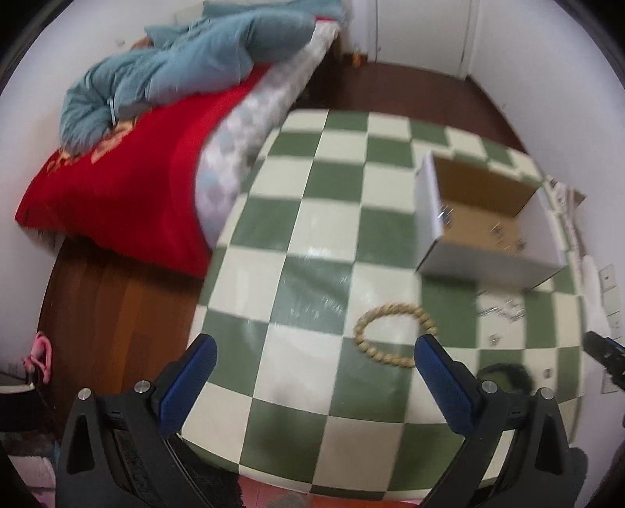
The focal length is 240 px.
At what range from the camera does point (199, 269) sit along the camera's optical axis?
1.629ft

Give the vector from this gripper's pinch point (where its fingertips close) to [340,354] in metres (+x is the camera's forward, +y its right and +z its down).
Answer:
(0.091, 0.025, 0.051)

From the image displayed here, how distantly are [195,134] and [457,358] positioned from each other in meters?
0.491

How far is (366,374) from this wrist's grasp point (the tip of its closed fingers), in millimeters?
117

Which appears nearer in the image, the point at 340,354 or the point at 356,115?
the point at 340,354

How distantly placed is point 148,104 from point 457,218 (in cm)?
81.8

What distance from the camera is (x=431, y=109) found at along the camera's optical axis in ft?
3.689

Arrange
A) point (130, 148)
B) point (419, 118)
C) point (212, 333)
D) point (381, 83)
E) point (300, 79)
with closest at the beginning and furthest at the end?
point (212, 333) < point (130, 148) < point (300, 79) < point (419, 118) < point (381, 83)

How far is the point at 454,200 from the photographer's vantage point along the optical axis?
0.916 feet

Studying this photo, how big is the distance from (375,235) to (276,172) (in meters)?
0.174

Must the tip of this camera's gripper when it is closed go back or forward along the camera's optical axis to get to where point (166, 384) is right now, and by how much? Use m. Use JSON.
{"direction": "back", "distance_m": 0.065}

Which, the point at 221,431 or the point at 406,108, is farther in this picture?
the point at 406,108

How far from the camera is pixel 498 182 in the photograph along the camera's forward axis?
0.756ft

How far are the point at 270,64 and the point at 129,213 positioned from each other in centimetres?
55.4

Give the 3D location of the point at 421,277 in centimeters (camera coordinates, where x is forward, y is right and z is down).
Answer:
(24.5, 11.7, 1.3)

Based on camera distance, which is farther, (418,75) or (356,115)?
(418,75)

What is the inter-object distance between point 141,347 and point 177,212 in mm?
645

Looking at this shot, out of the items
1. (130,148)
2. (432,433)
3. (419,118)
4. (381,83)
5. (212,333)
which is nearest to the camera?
(432,433)

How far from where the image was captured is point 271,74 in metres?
0.490

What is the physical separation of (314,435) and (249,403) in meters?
0.072

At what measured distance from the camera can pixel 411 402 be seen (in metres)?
0.193

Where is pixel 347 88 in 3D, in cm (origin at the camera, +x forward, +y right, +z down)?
(126.6, 21.5, -117.6)

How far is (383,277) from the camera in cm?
25.0

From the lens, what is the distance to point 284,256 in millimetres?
270

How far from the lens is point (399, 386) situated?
202 mm

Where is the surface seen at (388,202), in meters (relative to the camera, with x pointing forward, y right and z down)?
(0.290, 0.094, -0.081)

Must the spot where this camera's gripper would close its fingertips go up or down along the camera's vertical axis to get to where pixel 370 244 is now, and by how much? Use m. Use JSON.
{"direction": "up", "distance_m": 0.058}
